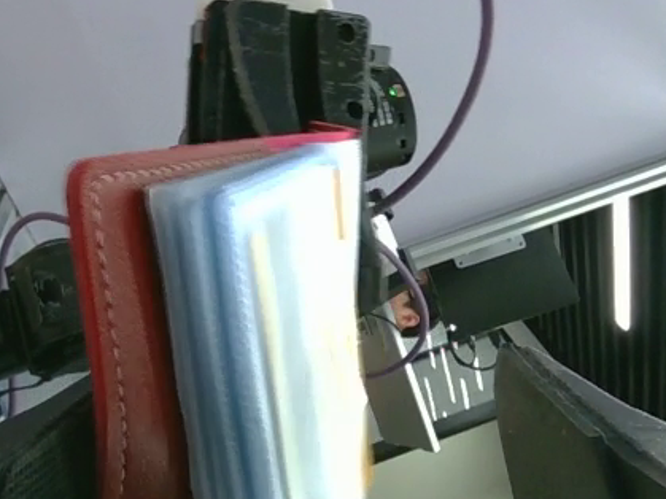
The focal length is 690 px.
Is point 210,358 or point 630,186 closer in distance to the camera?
point 210,358

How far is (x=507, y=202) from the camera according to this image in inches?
36.40

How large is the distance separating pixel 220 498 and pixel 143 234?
1.48 inches

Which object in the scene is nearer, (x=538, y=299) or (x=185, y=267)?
(x=185, y=267)

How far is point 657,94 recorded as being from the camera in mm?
886

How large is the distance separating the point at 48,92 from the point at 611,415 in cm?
72.6

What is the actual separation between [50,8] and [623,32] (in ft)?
2.11

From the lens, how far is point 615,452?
8.0 cm

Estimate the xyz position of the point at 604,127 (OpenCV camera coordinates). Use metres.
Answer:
(0.352, -0.157, 0.895)

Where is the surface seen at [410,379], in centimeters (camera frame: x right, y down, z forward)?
(12.4, 20.7, 108.9)

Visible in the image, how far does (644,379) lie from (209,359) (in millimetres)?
4456

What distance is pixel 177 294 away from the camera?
92mm

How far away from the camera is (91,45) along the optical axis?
69.9 centimetres

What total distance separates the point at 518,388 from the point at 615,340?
4.50 m

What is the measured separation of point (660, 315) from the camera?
145.91 inches

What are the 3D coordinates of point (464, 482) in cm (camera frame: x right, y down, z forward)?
(104.9, 185.4, 540.2)

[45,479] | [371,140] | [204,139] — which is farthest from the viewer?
[371,140]

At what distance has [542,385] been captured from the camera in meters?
0.11

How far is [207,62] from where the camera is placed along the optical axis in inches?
10.17

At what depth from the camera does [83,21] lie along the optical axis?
68.7 centimetres

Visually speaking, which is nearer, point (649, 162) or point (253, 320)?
point (253, 320)

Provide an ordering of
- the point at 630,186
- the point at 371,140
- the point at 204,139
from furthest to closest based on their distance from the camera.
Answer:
the point at 630,186 → the point at 371,140 → the point at 204,139

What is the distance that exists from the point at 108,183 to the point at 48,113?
2.294ft
